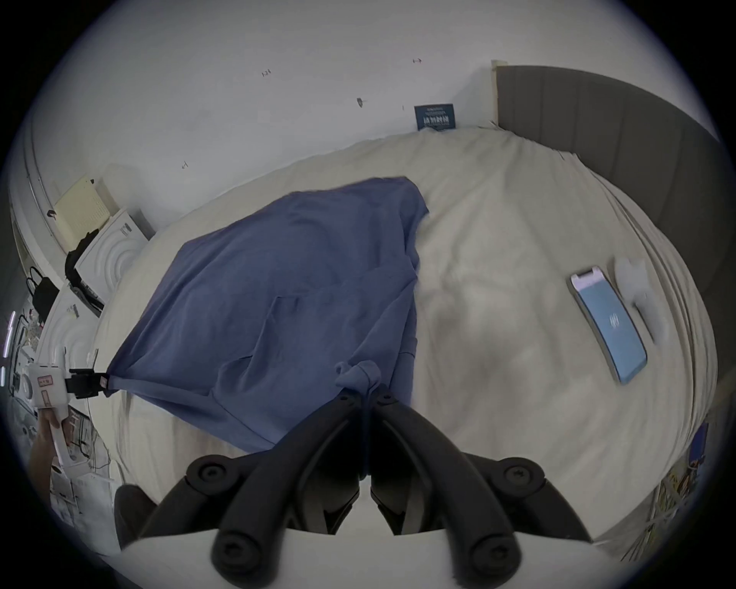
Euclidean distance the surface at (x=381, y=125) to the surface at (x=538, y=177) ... 740 mm.
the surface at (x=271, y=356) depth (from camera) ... 216 mm.
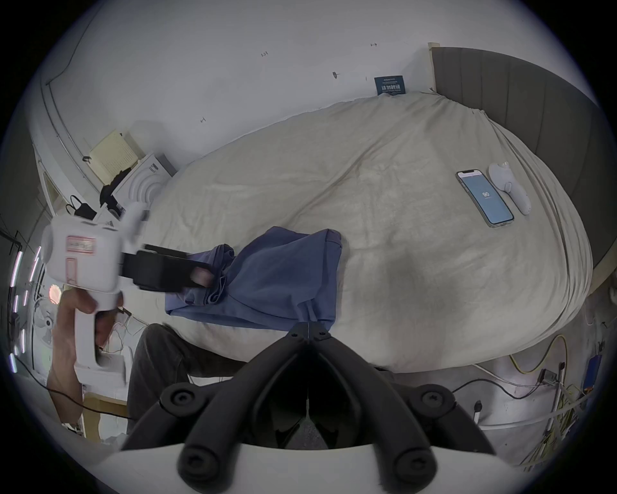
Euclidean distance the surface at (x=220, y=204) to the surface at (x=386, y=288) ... 512 mm.
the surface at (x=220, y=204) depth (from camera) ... 517 mm.
